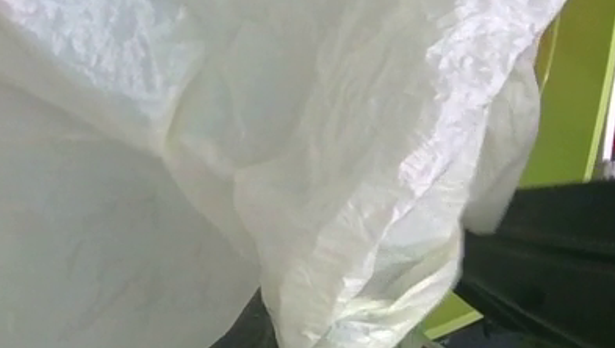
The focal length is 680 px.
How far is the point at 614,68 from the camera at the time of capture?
44.5 centimetres

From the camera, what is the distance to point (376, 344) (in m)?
0.105

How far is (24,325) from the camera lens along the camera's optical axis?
0.306 metres

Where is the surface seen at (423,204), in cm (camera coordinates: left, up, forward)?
(-2.0, -0.5, 11.5)

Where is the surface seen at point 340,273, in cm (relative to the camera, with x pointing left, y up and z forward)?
(-0.5, -1.6, 10.8)

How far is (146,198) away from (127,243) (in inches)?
0.93

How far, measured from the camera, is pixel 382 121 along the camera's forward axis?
0.381 feet

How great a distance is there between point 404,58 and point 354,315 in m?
0.045

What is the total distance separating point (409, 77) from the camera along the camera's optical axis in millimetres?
117

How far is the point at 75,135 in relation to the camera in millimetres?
302

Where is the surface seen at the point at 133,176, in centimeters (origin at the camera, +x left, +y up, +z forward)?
(8.0, -0.1, 31.3)

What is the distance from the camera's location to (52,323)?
1.015 ft

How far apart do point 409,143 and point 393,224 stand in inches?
0.54

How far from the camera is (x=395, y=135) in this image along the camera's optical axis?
11.4 cm

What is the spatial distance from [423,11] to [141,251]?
232 mm

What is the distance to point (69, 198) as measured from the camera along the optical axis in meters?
0.312
